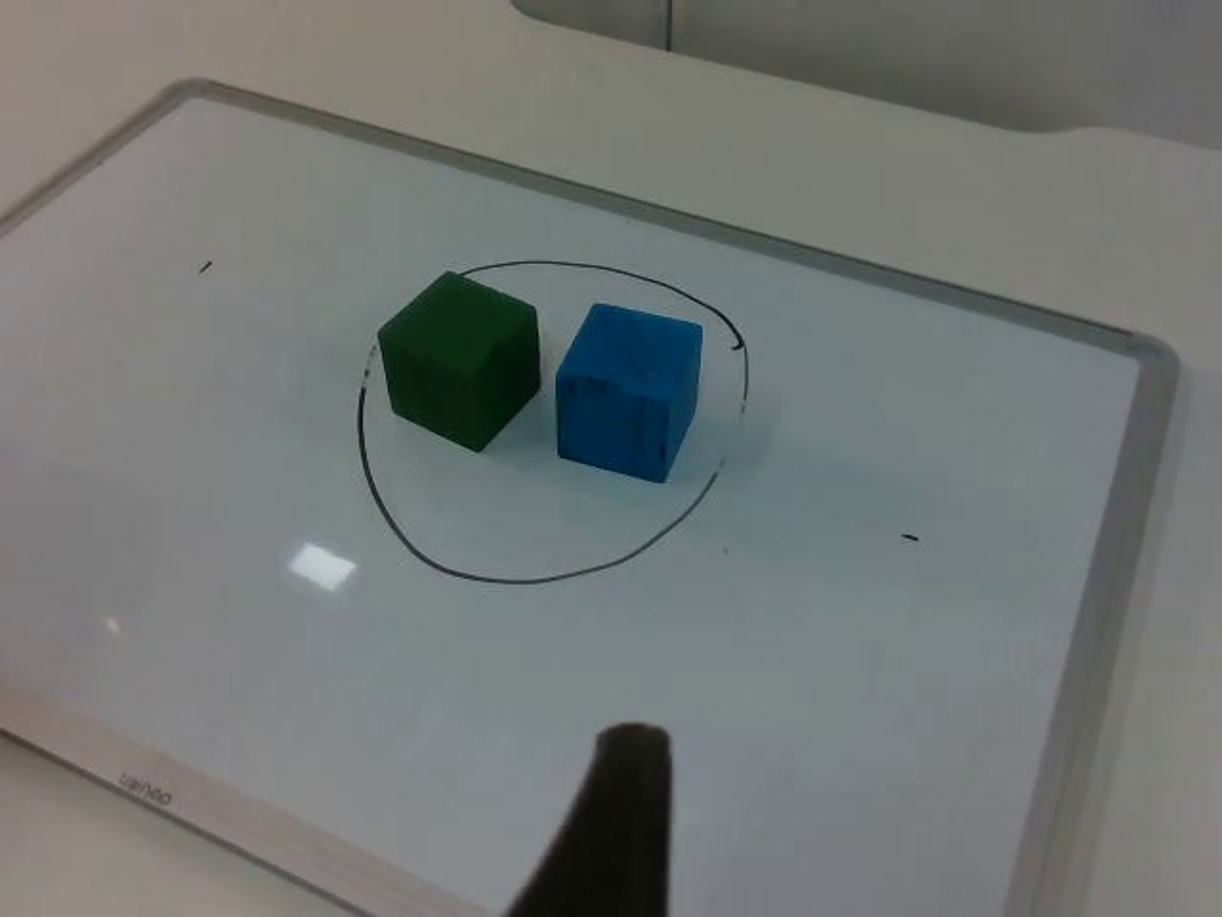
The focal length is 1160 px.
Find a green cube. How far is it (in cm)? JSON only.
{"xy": [461, 356], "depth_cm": 48.2}
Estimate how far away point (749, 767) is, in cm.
41.4
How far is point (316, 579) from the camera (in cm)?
46.9
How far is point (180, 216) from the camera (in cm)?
63.2
